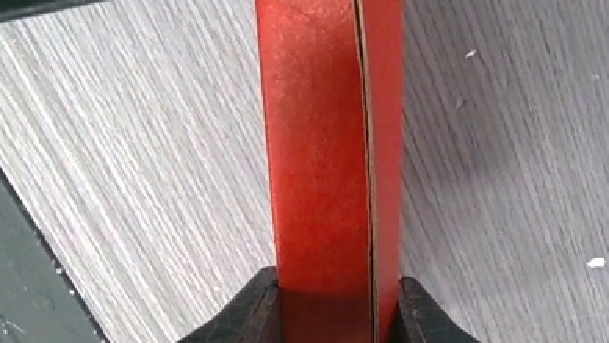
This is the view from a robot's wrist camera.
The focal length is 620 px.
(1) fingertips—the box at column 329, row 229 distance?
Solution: Around 3.6 cm to the box at column 329, row 229.
